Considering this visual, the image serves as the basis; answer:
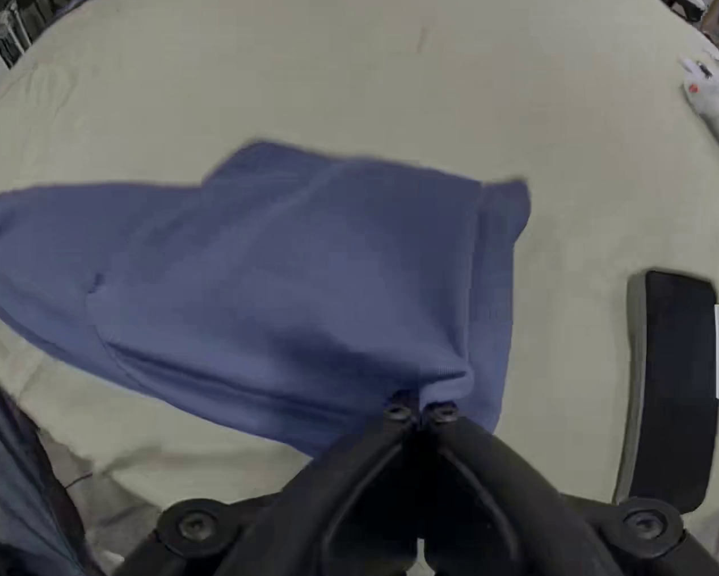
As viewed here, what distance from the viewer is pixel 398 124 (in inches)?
8.20

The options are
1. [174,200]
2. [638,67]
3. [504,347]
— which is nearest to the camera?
[504,347]

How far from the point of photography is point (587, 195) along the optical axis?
173 millimetres

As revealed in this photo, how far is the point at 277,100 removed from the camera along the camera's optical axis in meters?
0.23

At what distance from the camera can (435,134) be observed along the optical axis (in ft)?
0.66

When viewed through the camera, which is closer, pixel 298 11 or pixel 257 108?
pixel 257 108

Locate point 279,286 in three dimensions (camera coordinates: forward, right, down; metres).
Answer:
(0.155, -0.039, 0.000)

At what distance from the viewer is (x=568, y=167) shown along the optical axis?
181 mm

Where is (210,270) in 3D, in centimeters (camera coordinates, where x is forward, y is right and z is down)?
(16.2, -7.9, -0.8)

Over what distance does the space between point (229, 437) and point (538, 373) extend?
0.548 feet

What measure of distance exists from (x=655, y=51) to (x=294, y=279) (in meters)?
0.55

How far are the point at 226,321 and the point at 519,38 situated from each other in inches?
14.17

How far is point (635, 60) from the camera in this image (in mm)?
219

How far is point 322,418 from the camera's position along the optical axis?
142 mm

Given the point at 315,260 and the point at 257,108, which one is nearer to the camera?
the point at 315,260

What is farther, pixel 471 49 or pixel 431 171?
pixel 471 49

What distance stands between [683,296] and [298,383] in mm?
227

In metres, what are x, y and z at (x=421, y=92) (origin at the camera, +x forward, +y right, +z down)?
(0.216, 0.044, -0.151)

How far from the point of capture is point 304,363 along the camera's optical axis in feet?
0.47

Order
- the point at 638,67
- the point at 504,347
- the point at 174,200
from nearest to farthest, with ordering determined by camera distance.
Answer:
the point at 504,347 < the point at 174,200 < the point at 638,67

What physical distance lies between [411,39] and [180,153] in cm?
23.2

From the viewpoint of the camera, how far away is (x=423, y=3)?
0.27m

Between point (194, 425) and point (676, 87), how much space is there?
1.866ft
